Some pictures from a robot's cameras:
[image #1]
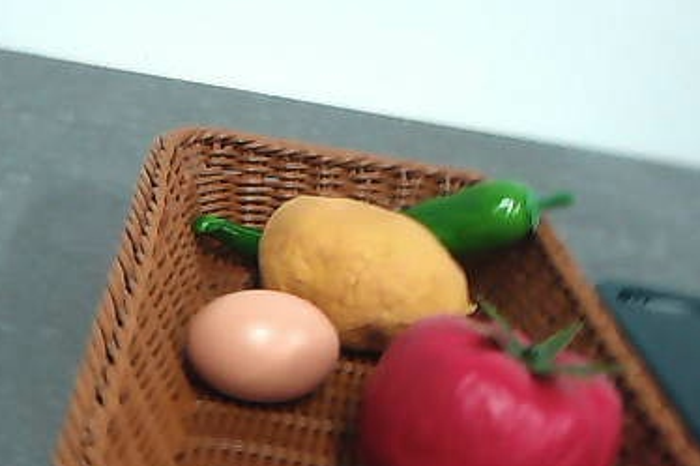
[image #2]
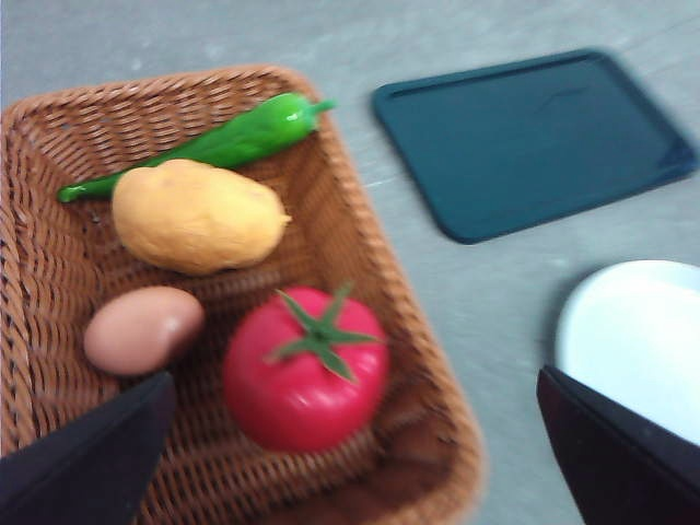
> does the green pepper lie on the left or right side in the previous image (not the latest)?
right
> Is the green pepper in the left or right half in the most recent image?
left
